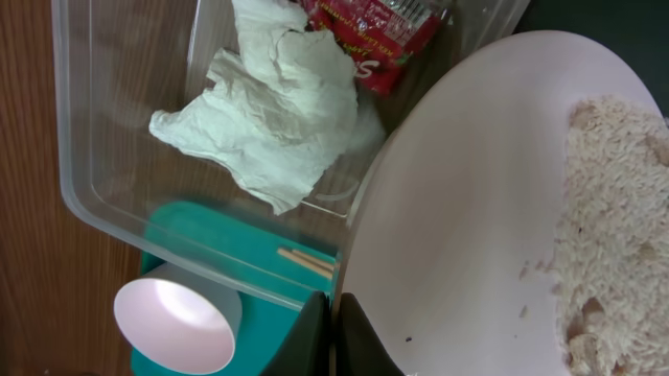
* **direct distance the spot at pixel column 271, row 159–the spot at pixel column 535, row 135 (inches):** 6.3
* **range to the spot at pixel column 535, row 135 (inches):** 5.5
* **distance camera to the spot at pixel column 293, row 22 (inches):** 7.8
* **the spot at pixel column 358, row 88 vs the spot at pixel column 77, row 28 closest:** spot at pixel column 77, row 28
